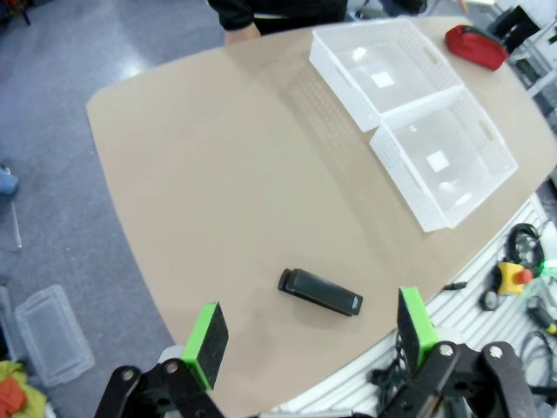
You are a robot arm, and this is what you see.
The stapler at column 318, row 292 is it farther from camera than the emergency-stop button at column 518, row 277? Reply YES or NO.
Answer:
NO
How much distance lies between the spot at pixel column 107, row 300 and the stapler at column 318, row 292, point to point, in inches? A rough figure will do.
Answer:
Roughly 46in in a straight line.
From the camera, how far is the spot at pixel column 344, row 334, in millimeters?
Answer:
Close to 444mm.
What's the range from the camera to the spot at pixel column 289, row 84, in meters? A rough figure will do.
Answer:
Its depth is about 0.56m.
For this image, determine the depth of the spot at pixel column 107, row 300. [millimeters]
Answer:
The camera is 1213mm from the spot at pixel column 107, row 300.
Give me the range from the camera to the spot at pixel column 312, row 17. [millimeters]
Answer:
Around 715mm.
